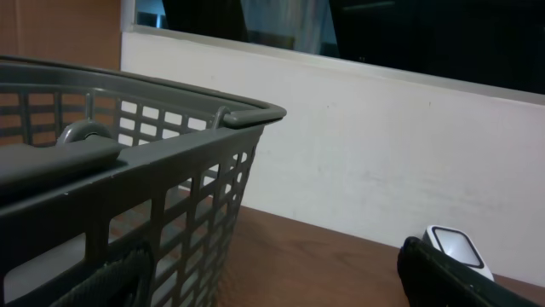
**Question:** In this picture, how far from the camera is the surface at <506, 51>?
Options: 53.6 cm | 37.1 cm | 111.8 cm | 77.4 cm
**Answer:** 53.6 cm

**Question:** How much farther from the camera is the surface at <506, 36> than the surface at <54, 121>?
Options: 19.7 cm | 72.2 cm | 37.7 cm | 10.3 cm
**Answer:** 19.7 cm

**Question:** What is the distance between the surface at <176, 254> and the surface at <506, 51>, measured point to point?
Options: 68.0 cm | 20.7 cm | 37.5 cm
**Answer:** 68.0 cm

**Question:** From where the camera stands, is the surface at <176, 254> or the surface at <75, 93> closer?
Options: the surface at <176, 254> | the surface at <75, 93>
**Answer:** the surface at <176, 254>

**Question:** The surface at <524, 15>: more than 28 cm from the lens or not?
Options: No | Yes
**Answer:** Yes

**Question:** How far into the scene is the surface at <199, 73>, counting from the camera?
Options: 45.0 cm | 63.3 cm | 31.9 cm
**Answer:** 63.3 cm

